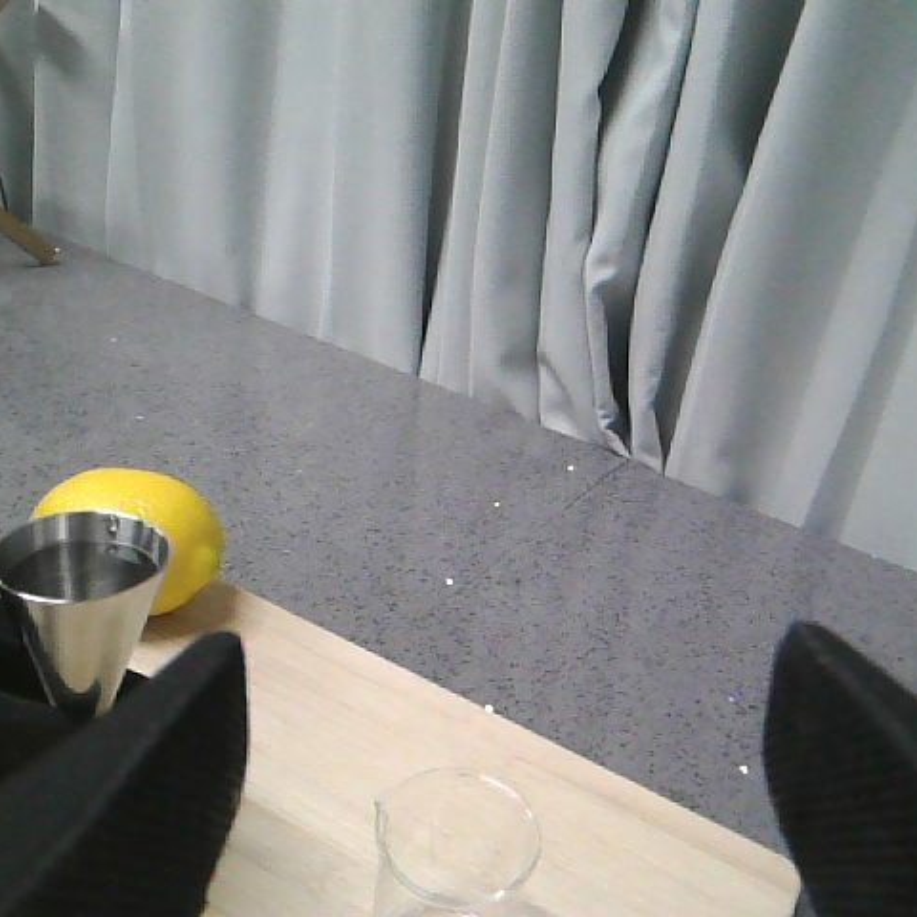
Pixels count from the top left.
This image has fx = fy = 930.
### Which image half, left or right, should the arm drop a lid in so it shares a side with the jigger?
Left.

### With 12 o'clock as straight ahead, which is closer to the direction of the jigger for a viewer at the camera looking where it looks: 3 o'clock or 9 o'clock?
9 o'clock.

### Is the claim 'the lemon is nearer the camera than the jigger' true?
No.

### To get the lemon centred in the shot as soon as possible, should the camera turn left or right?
Left.

